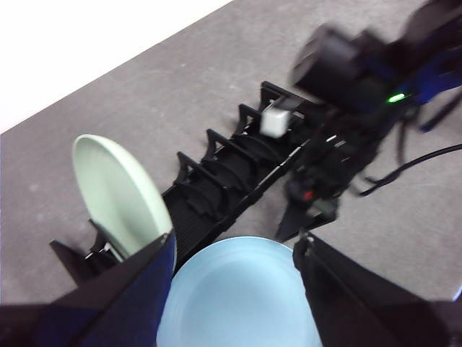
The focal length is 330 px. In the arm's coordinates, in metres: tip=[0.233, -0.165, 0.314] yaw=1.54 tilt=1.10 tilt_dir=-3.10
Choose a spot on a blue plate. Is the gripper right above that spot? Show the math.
Blue plate: pixel (236, 296)
Where the gripper would land: below the picture
Offset right in the picture ≈ -0.046 m
Offset up in the picture ≈ 0.106 m
Picture right, in the arm's axes = (cos(yaw), sin(yaw)) = (cos(1.54), sin(1.54)) = (0.031, 1.000)
Picture up, in the arm's axes = (-sin(yaw), cos(yaw)) = (-1.000, 0.031)
Move = offset right × picture right + offset up × picture up = -0.046 × (0.031, 1.000) + 0.106 × (-1.000, 0.031) = (-0.107, -0.043) m
Goal = tip + move = (0.233, -0.165) + (-0.107, -0.043) = (0.126, -0.208) m
Length of the move = √((-0.107)² + (-0.043)²) = 0.115 m
Lined up (within 0.02 m)? 0.115 ≥ 0.02, so no
